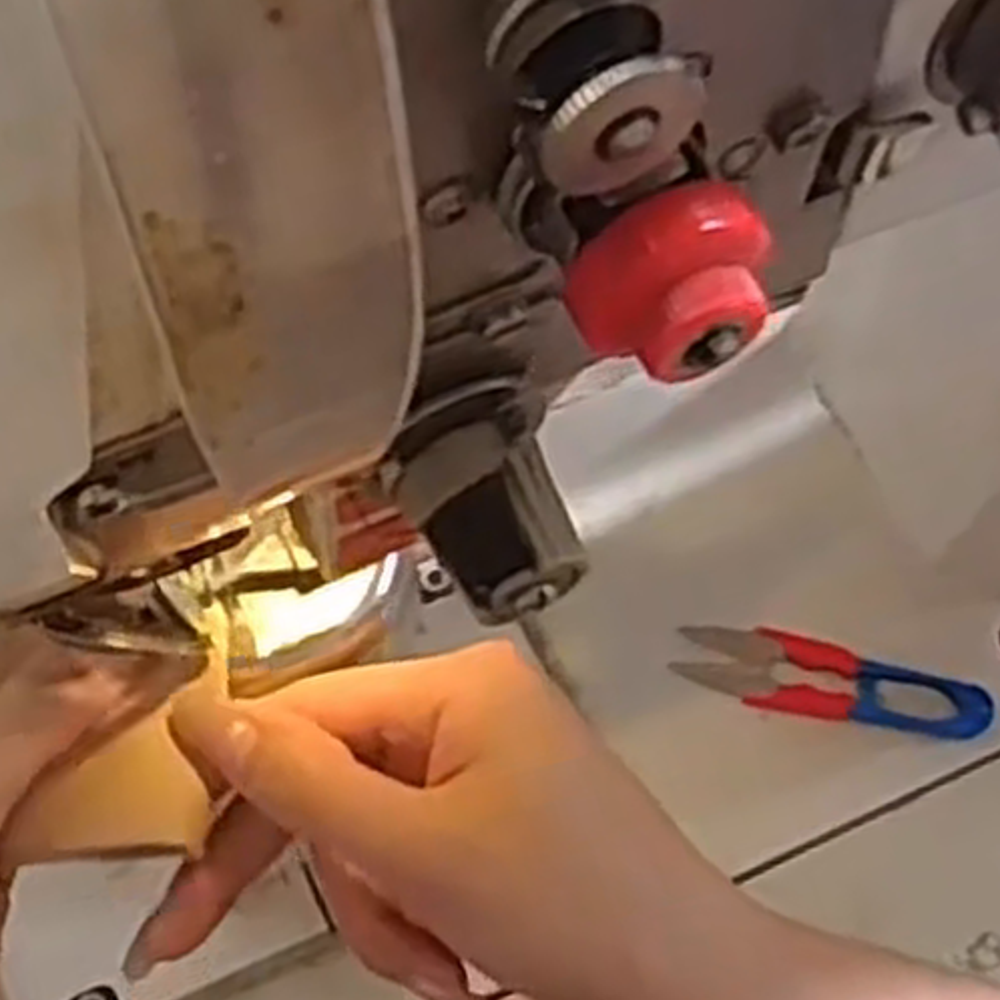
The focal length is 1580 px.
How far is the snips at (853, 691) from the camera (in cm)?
53.0
